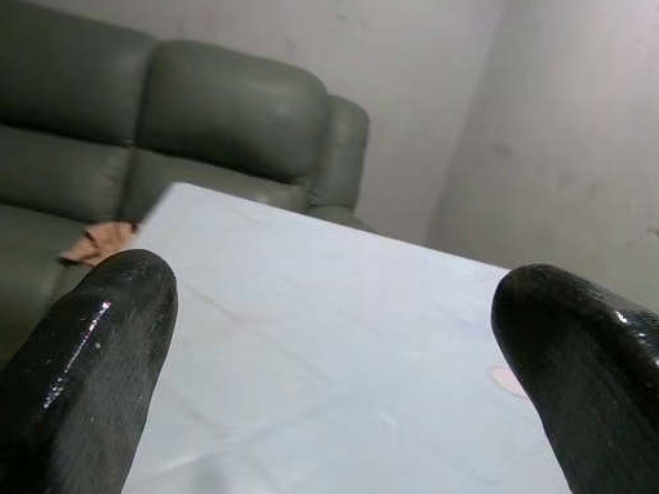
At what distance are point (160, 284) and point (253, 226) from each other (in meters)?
0.692

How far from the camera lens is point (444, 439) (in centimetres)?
37.4

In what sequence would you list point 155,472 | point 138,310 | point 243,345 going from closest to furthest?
point 138,310 < point 155,472 < point 243,345

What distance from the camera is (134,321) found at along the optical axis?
7.7 cm

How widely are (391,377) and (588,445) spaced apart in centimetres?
36.6

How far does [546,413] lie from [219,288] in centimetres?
42.6

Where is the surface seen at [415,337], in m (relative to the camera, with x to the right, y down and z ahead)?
(0.087, 0.090, 0.526)

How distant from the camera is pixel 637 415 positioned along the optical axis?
66mm

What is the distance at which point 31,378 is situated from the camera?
0.059m

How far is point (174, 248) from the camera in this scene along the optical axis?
552 millimetres

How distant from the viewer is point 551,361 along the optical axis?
3.39 inches

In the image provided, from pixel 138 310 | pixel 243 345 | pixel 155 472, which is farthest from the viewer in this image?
pixel 243 345

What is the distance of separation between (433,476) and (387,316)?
0.765 ft

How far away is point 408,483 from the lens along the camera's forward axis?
1.051 ft

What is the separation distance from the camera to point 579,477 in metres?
0.080

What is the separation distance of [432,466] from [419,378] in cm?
10.9

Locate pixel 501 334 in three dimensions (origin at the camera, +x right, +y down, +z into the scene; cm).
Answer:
(3.3, 1.7, 10.3)

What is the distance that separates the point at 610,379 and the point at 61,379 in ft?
0.230

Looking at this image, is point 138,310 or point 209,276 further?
point 209,276

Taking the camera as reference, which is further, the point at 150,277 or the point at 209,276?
the point at 209,276

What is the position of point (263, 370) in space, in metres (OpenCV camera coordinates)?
(-0.048, 0.092, 0.386)

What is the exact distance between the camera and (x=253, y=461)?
0.297m

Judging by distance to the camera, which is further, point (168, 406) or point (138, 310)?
point (168, 406)
